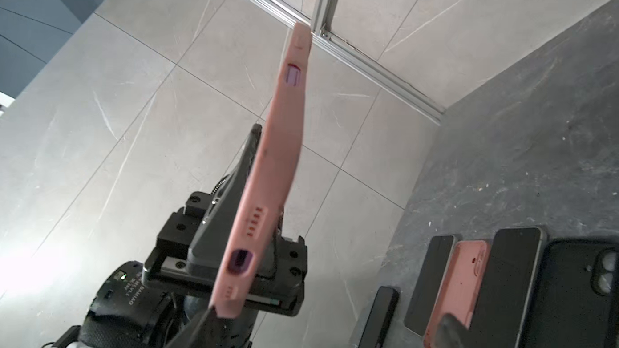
The straight-line distance between the gripper tips and the salmon-pink phone case at [289, 133] is 6 centimeters.
